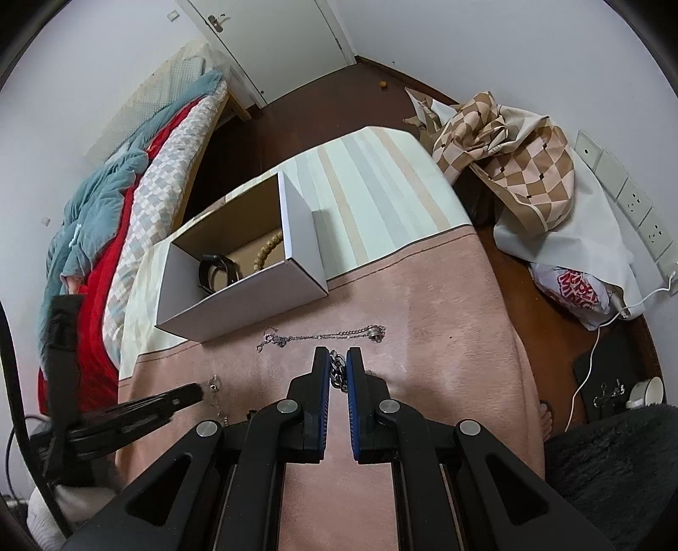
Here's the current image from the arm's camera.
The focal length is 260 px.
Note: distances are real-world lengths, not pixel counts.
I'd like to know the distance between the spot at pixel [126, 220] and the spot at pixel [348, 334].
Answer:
29.0 in.
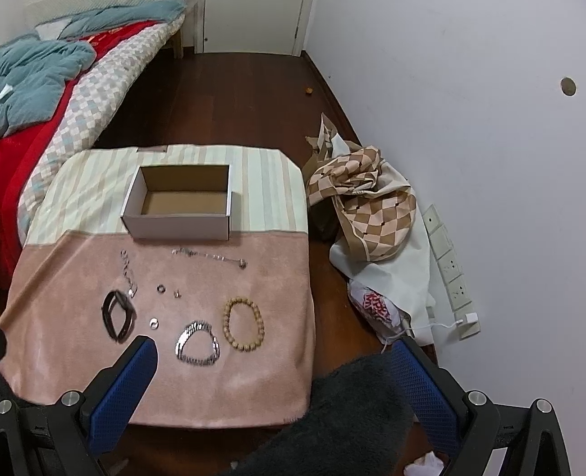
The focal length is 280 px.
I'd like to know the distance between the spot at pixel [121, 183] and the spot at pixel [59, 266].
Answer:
8.2 in.
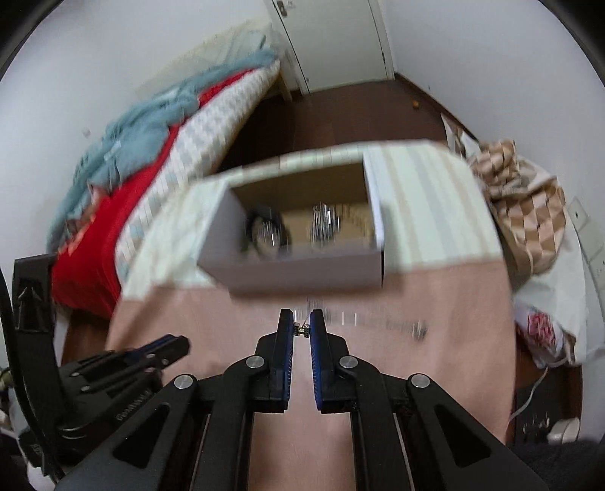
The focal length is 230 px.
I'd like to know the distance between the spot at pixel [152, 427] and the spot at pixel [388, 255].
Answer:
9.5 in.
